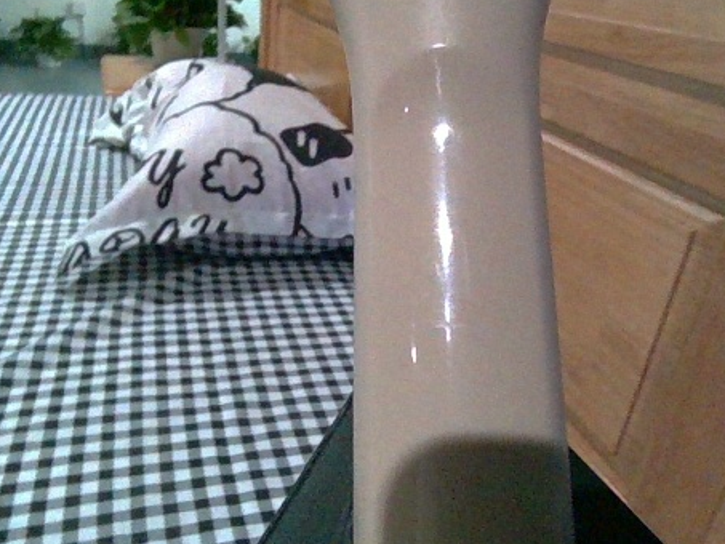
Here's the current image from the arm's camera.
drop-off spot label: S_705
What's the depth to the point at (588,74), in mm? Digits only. 454
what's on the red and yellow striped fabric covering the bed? it's black and white checked, not red and yellow striped
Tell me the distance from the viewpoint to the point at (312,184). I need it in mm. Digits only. 730
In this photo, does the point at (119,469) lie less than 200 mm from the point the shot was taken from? no
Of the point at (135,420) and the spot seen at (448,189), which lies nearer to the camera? spot seen at (448,189)
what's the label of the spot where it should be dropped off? S_705
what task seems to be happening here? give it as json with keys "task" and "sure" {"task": "unclear, maybe holding or moving a glossy beige object near a bed", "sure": false}
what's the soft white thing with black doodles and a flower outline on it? a pillow
